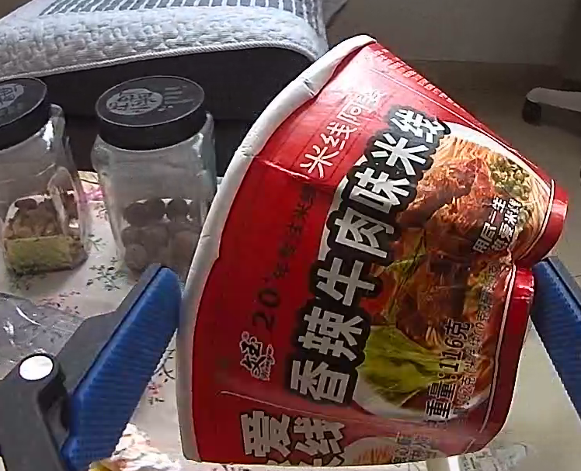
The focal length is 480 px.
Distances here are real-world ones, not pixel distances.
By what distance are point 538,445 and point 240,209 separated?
0.530m

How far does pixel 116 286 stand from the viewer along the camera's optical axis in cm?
41.9

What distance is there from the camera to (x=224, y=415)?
110 mm

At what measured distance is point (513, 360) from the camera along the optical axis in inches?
4.18

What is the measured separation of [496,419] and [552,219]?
2.11 inches

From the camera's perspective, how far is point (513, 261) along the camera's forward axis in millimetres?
105

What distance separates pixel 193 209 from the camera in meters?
0.396

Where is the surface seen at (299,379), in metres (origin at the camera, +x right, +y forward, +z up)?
(0.001, 0.107, -0.033)

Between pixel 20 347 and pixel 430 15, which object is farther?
pixel 430 15

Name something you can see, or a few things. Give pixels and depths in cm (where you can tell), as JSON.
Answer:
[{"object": "clear plastic film", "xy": [8, 318]}, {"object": "crushed red paper noodle bowl", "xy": [365, 271], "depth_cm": 10.3}]

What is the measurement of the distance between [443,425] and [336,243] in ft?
0.178

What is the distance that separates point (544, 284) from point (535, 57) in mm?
1428

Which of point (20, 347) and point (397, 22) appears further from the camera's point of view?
point (397, 22)

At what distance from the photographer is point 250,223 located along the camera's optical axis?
0.103 meters

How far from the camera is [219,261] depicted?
10.4 cm

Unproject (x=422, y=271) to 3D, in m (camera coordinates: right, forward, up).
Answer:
(0.029, 0.103, -0.008)

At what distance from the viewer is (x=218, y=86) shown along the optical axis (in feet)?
2.027

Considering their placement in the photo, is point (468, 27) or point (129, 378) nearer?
point (129, 378)
